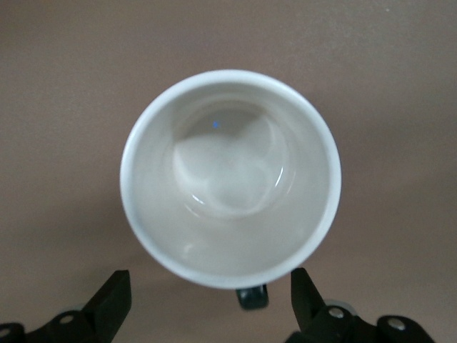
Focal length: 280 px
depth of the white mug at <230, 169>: 0.195 m
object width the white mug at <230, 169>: 0.111 m
